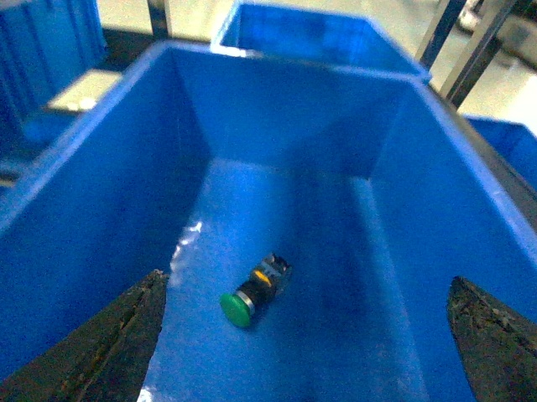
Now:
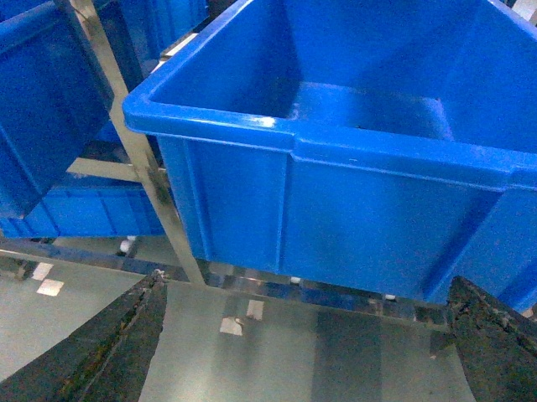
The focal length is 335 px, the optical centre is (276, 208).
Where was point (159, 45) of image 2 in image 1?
[28, 106]
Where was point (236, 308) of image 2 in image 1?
hidden
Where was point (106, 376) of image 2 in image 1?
on the gripper
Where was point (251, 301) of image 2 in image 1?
hidden
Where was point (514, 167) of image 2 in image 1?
out of view
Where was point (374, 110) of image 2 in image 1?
[296, 199]
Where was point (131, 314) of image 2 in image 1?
on the gripper
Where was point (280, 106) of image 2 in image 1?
[180, 201]
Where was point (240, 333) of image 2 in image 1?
out of view
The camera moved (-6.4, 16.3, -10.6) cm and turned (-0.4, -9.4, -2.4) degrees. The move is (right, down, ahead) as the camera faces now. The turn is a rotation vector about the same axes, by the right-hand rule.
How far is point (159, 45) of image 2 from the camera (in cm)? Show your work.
Match in image 1: (28, 106)
Lens distortion: small
Without the rotation = (28, 106) rotated by (0.4, 9.4, 2.4) degrees = (108, 105)
Shift in y = 105 - 45 = 60 px
Pixels from centre = 105 - 208 = -103 px
Depth = (focal length * move down - pixels from centre * move ahead) / shift = (335 * 16.3 - (-103) * (-10.6)) / 60 = (5460.5 - 1091.8) / 60 = 4368.7 / 60 = 72.8 cm
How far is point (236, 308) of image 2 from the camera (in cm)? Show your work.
Match in image 1: hidden, so can't triangulate
Estimated depth: about 101.7 cm
